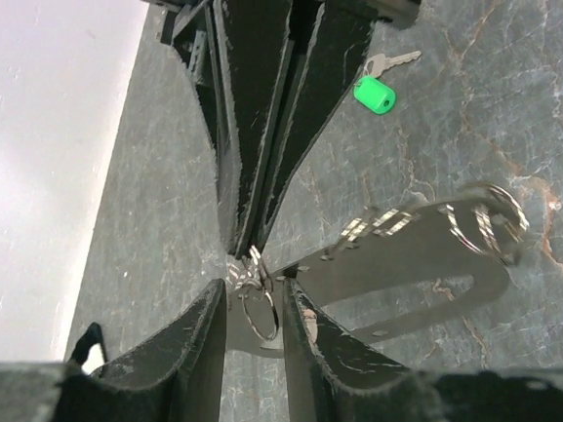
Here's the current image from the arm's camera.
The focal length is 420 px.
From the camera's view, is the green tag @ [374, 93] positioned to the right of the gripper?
yes
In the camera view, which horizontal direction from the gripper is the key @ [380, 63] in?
right
